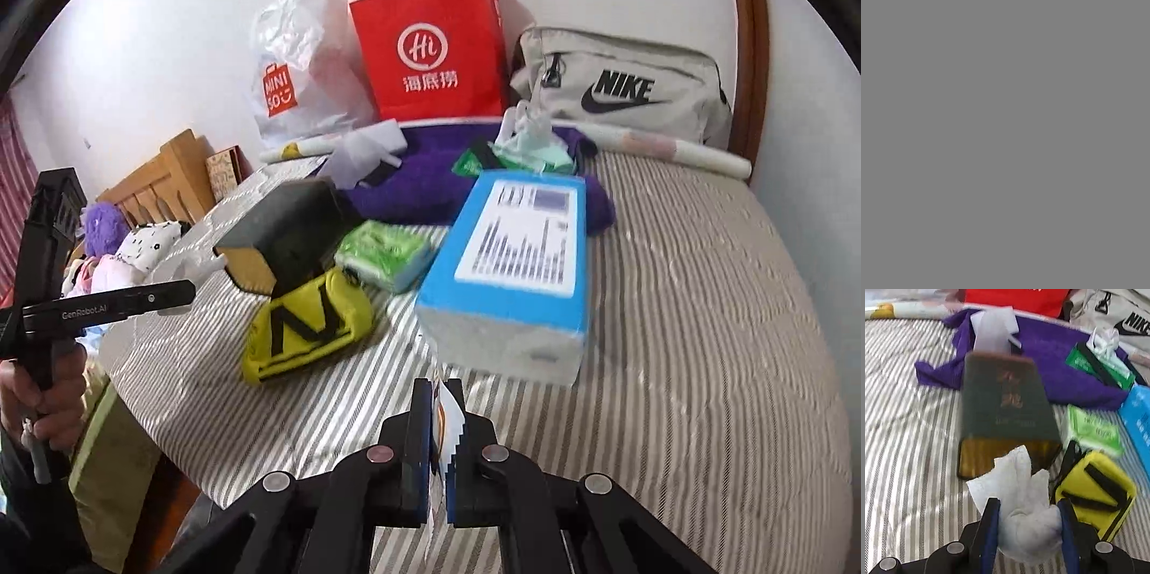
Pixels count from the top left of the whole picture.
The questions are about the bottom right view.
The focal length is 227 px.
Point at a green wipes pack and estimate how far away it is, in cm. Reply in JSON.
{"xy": [1121, 381], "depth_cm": 37.0}
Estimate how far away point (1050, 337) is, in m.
0.408
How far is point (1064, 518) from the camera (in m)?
0.102
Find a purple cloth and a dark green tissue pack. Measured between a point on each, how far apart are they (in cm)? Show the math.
Purple cloth: at (1062, 357), depth ≈ 38.5 cm
Dark green tissue pack: at (1007, 405), depth ≈ 17.7 cm
Difference across the image ≈ 15.1 cm
Depth difference = 38.5 - 17.7 = 20.8 cm
Straight-line distance = sqrt(difference across the image^2 + depth difference^2) = sqrt(15.1^2 + 20.8^2) = 25.7 cm
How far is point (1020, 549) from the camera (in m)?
0.098
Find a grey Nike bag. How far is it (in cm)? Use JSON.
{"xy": [1128, 313], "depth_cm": 45.0}
